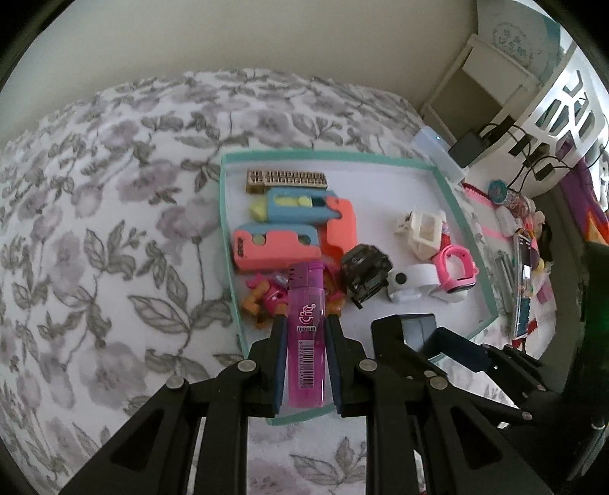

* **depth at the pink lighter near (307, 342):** 12cm.
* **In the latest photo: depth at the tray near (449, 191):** 27cm.
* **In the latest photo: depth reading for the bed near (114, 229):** 17cm.
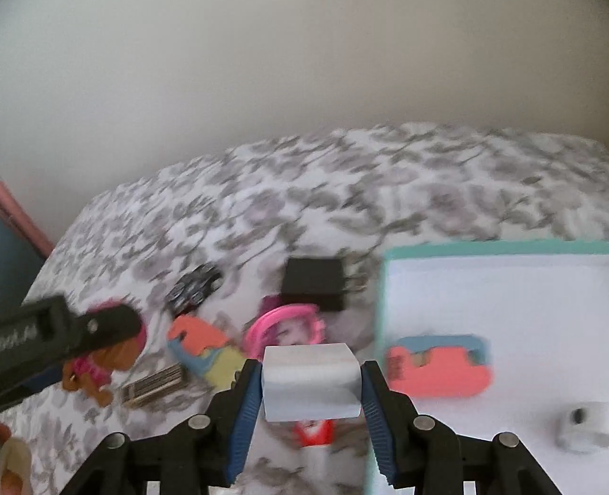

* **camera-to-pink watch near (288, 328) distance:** 24cm.
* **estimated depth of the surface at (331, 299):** 22cm.
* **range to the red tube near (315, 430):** 16cm.
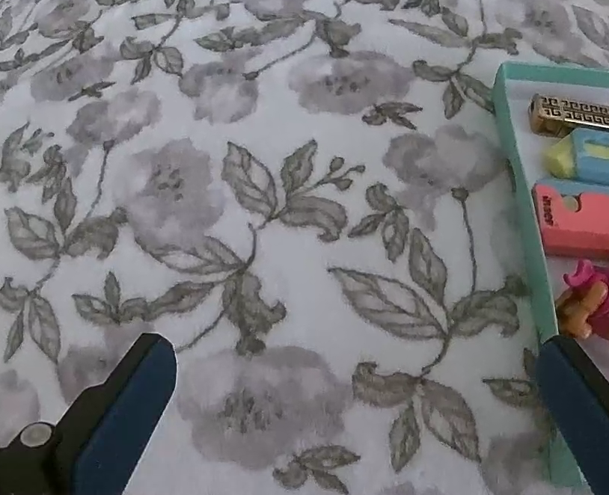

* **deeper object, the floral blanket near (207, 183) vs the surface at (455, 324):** The floral blanket near (207, 183).
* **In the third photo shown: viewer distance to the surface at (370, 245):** 23cm.
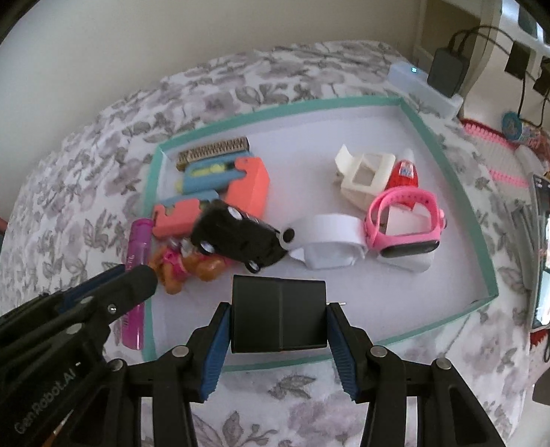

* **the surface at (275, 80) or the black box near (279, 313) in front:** The black box near (279, 313).
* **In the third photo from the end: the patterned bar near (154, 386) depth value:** 22cm.
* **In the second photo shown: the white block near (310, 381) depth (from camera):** 11cm.
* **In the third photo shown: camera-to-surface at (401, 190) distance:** 24cm.
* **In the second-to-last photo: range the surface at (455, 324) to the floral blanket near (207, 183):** 15cm.
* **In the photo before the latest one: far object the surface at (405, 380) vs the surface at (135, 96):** The surface at (135, 96).
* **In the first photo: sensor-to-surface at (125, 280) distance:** 16cm.
